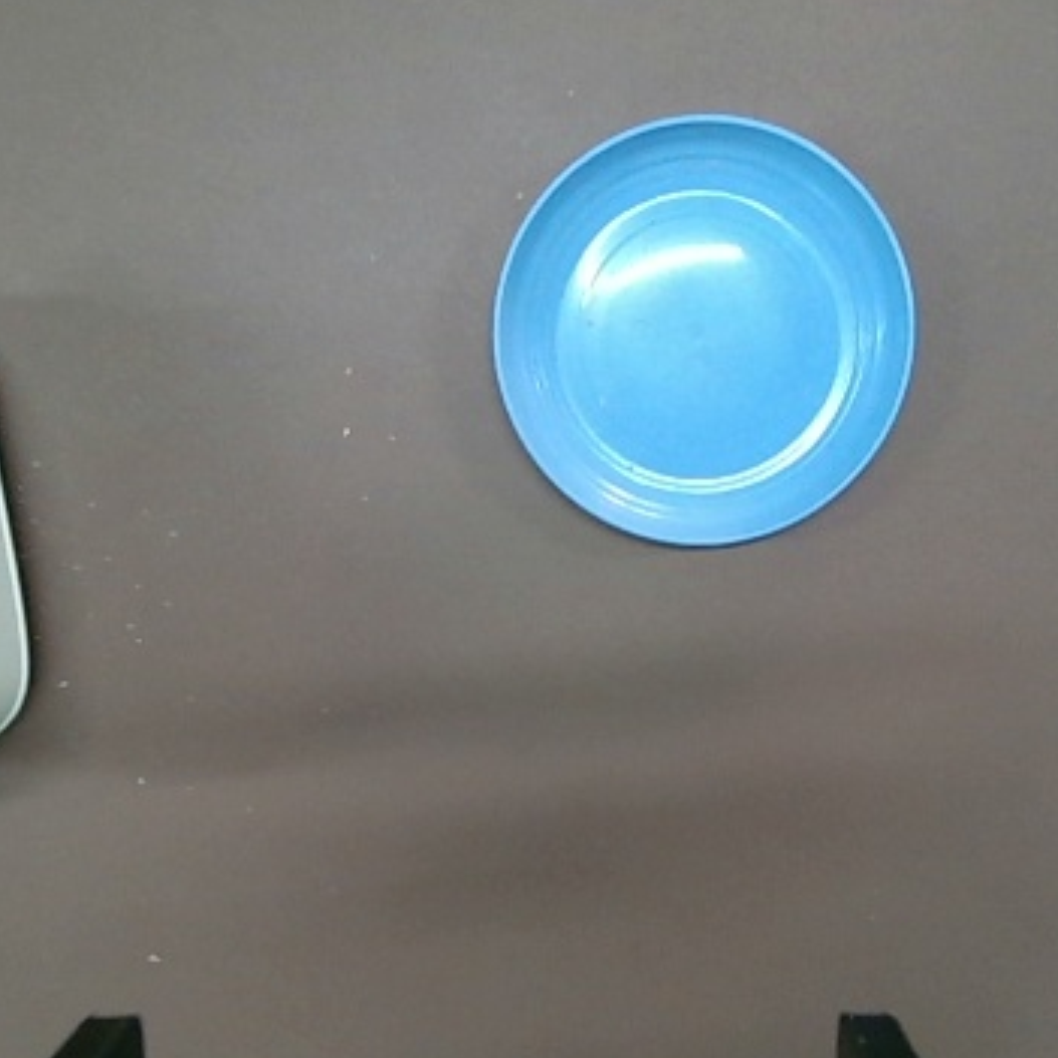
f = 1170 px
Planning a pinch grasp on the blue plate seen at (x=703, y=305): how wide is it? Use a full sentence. Side to side, the width of the blue plate seen at (x=703, y=305) is about 19.7 centimeters.
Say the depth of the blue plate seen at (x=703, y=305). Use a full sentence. The blue plate seen at (x=703, y=305) appears at a camera distance of 56.1 centimeters.
